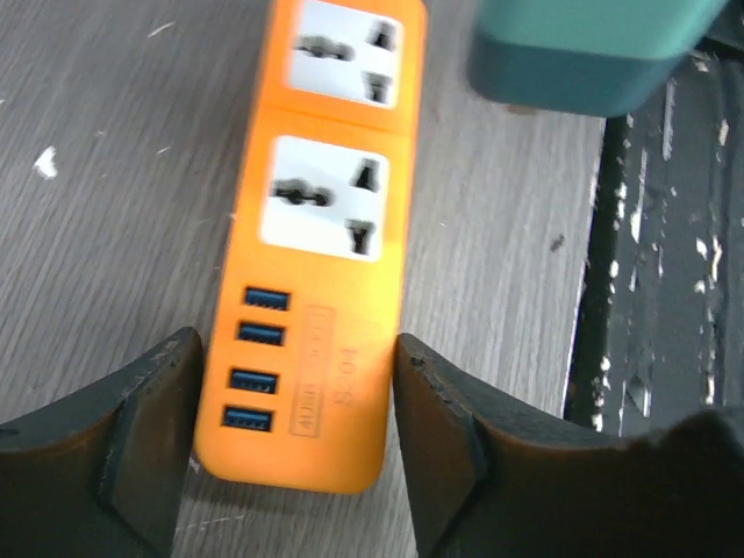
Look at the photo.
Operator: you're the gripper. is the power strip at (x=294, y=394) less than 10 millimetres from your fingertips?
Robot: nope
